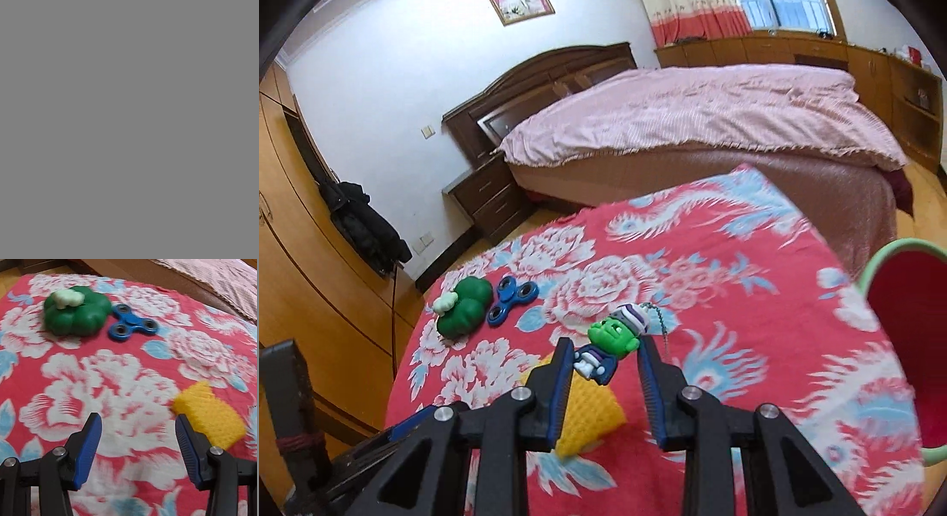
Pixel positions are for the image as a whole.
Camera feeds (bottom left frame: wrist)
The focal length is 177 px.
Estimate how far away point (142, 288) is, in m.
0.313
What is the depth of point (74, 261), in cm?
119.5
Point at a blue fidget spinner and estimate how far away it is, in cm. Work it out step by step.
Location: (132, 323)
Endpoints: (117, 322), (158, 329)
Size in the image = √((158 - 117)² + (329 - 322)²) = 42 px
Actual size ≈ 5.6 cm
Depth = focal length · actual size / size in the image = 177 · 5.6 / 42 = 23.6 cm
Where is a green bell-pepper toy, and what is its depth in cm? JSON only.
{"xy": [74, 313], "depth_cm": 18.9}
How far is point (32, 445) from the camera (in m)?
0.123
